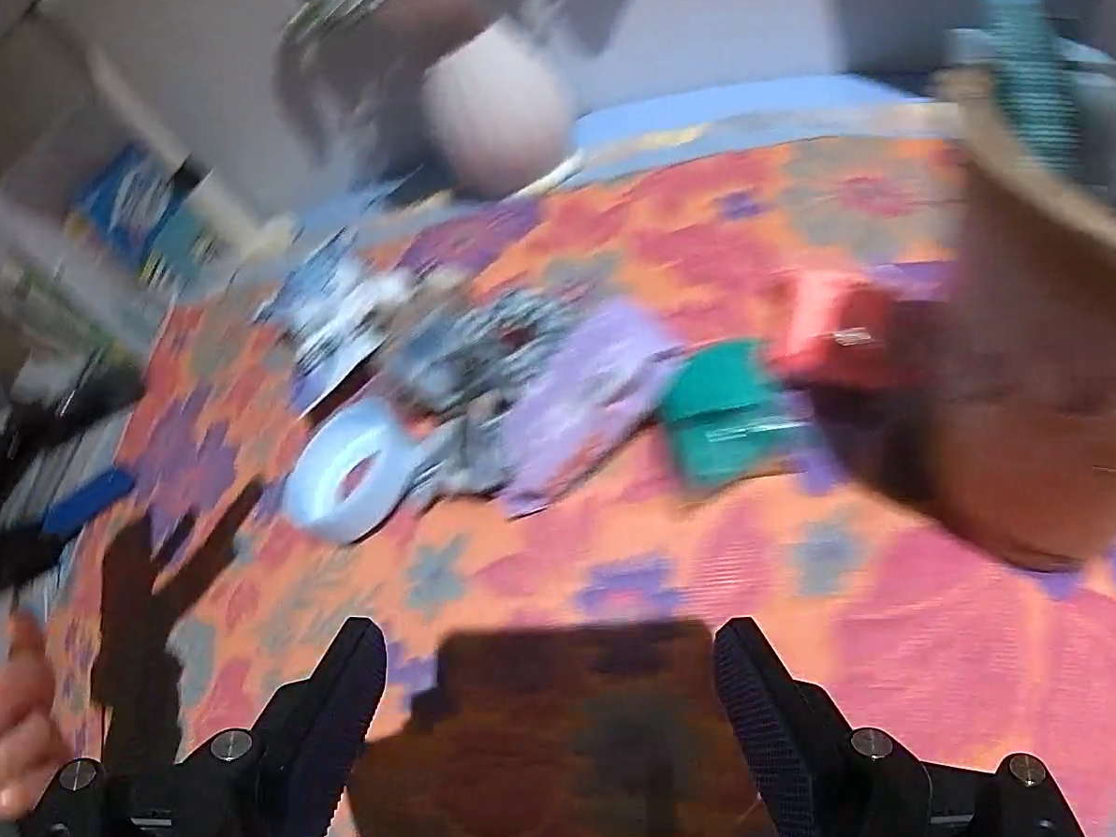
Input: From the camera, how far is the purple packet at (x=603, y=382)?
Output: 19.4 centimeters.
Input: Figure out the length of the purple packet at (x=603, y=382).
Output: 8.9 centimeters.
